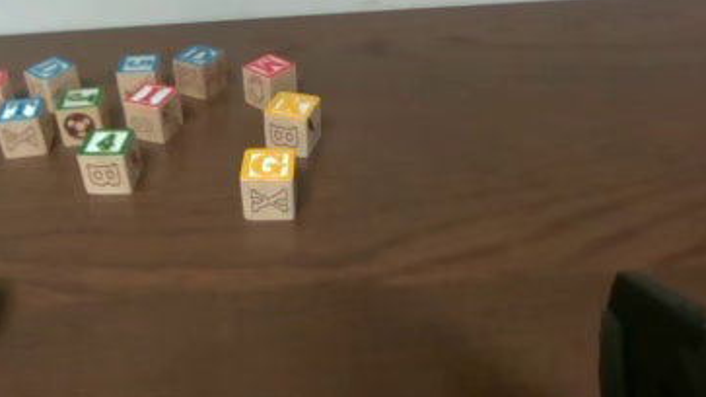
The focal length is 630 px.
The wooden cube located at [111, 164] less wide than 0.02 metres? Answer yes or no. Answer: No.
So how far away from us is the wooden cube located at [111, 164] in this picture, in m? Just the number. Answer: 0.386
